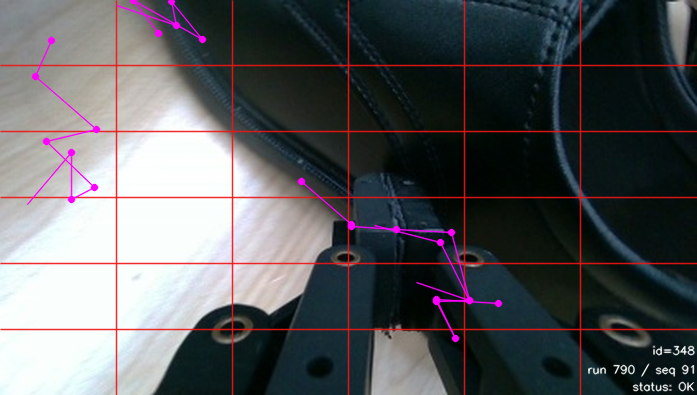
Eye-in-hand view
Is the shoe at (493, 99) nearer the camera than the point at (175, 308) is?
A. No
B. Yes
B
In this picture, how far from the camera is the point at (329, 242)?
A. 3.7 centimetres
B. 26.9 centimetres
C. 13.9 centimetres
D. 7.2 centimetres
C
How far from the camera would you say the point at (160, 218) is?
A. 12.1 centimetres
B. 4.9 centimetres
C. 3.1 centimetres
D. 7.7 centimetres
A
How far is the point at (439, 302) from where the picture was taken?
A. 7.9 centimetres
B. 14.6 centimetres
A
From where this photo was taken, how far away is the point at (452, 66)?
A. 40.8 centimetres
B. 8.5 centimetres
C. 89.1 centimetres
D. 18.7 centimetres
B
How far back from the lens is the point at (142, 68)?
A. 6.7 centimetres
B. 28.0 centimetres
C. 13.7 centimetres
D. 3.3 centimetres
C
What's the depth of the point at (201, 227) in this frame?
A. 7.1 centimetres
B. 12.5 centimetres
B
